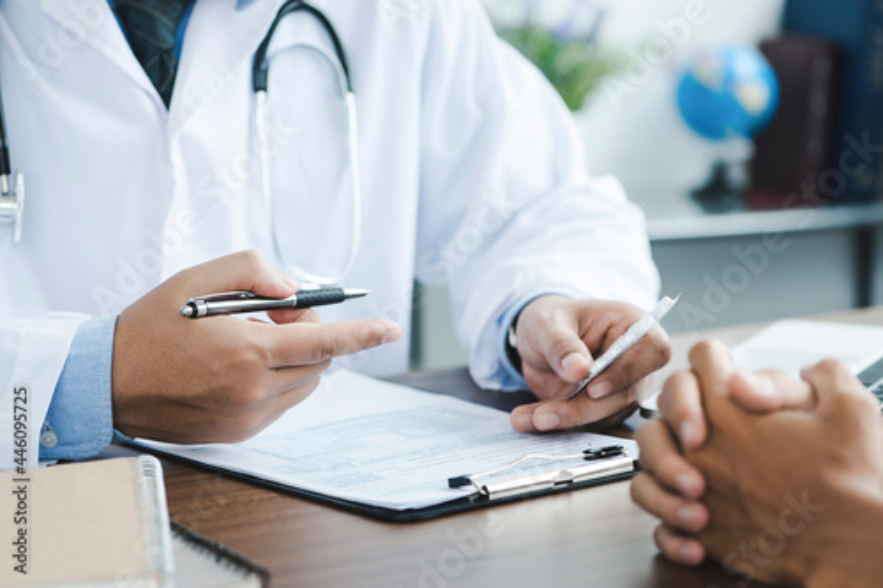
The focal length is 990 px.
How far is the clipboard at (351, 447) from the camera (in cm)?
72.9
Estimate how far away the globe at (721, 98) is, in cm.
264.5
